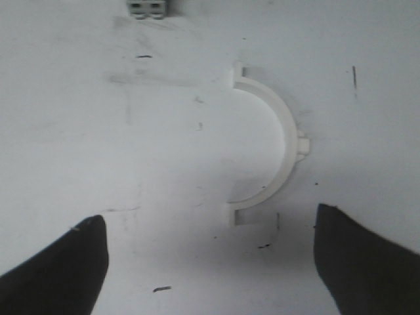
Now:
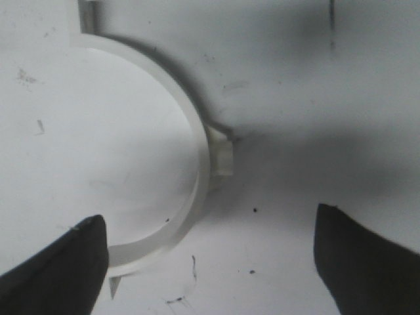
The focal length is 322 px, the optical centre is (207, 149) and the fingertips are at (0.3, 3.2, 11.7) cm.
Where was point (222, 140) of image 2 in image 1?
[303, 136]
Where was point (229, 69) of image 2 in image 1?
[302, 103]
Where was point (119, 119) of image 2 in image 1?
[243, 125]
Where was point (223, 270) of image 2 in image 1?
[296, 224]
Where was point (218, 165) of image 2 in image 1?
[300, 149]
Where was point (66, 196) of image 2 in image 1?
[206, 167]
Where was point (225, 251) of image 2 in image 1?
[298, 210]
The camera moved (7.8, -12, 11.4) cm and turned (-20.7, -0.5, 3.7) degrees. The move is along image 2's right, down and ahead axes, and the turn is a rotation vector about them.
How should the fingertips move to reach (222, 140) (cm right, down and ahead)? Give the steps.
Match in image 1: (303, 136)
Lens distortion: small
Without the rotation = (303, 136) rotated by (20.7, 0.5, -3.7) degrees = (310, 5)
Disparity in y = 5 − 140 = -135 px
Pixels from centre = 5 − 149 = -144 px
Depth = (focal length × move down − pixels from centre × move ahead) / disparity = (322 × (-12) − (-144) × 11.4) / (-135) = (-3864 − (-1641.6)) / (-135) = -2222.4 / (-135) = 16.5 cm
Right of the camera = (x − centre x) × depth / focal length = (222 − 207) × 16.5 / 322 = 0.8 cm
Down from the camera = (y − centre y) × depth / focal length = (140 − 149) × 16.5 / 322 = -0.5 cm
Offset = (right, down, depth) − fingertips = (0.8, -0.5, 16.5) − (0.3, 3.2, 11.7) = (0.5, -3.7, 4.8) cm
Would the fingertips close on that exact spot? no
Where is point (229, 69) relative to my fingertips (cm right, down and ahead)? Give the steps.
Match in image 1: (302, 103)
Lens distortion: small
Without the rotation = (302, 103) rotated by (20.7, 0.5, -3.7) degrees = (310, -36)
Disparity in y = -36 − 69 = -105 px
Pixels from centre = -36 − 149 = -185 px
Depth = (focal length × move down − pixels from centre × move ahead) / disparity = (322 × (-12) − (-185) × 11.4) / (-105) = (-3864 − (-2109)) / (-105) = -1755 / (-105) = 16.7 cm
Right of the camera = (x − centre x) × depth / focal length = (229 − 207) × 16.7 / 322 = 1.1 cm
Down from the camera = (y − centre y) × depth / focal length = (69 − 149) × 16.7 / 322 = -4.1 cm
Offset = (right, down, depth) − fingertips = (1.1, -4.1, 16.7) − (0.3, 3.2, 11.7) = (0.8, -7.3, 5.0) cm
Would the fingertips close on that exact spot? no
